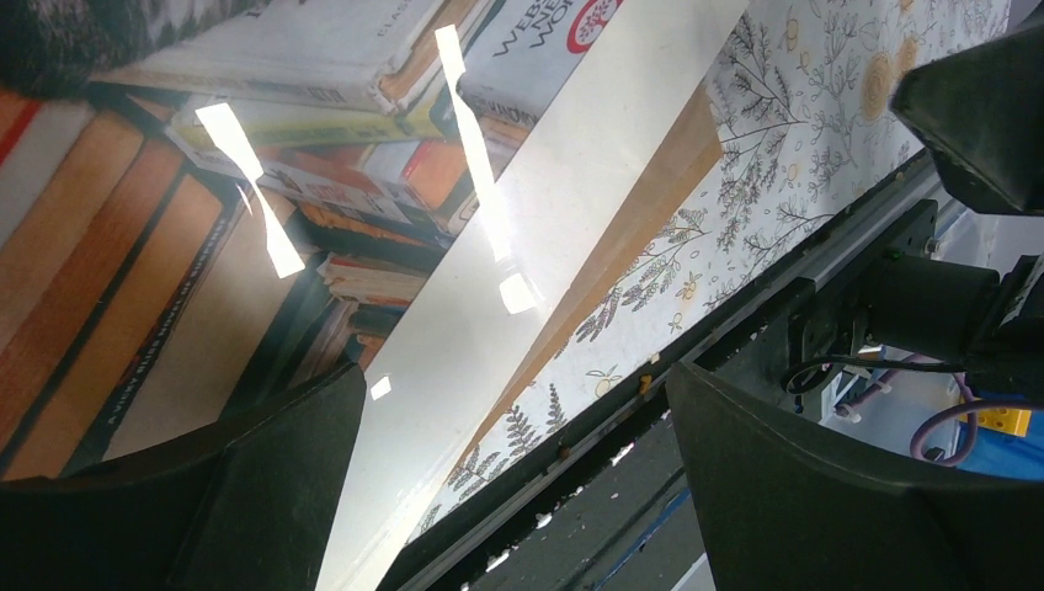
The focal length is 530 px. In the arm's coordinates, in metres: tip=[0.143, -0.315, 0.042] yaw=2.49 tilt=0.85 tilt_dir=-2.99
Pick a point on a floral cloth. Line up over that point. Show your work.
Floral cloth: at (816, 56)
Where the gripper would land: (457, 336)
Offset right in the picture ~ 0.214 m
Offset up in the picture ~ 0.103 m
Picture right, in the arm's axes = (cos(yaw), sin(yaw)) = (cos(2.49), sin(2.49)) = (-0.795, 0.606)
Picture up, in the arm's axes = (-sin(yaw), cos(yaw)) = (-0.606, -0.795)
Move = offset right * picture right + offset up * picture up = 0.214 * (-0.795, 0.606) + 0.103 * (-0.606, -0.795) = (-0.233, 0.048) m
New position = tip + move = (0.143, -0.315) + (-0.233, 0.048) = (-0.090, -0.267) m
Distance to move = sqrt((-0.233)**2 + 0.048**2) = 0.238 m
Lined up before moving (within 0.02 m)? 0.238 >= 0.02, so no
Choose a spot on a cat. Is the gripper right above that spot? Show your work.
Cat: at (70, 40)
Where the gripper would land: (457, 336)
Offset right in the picture ~ -0.083 m
Offset up in the picture ~ 0.080 m
Picture right, in the arm's axes = (cos(yaw), sin(yaw)) = (cos(2.49), sin(2.49)) = (-0.795, 0.606)
Picture up, in the arm's axes = (-sin(yaw), cos(yaw)) = (-0.606, -0.795)
Move = offset right * picture right + offset up * picture up = -0.083 * (-0.795, 0.606) + 0.080 * (-0.606, -0.795) = (0.018, -0.114) m
New position = tip + move = (0.143, -0.315) + (0.018, -0.114) = (0.161, -0.429) m
Distance to move = sqrt(0.018**2 + (-0.114)**2) = 0.115 m
Lined up (within 0.02 m)? 0.115 >= 0.02, so no
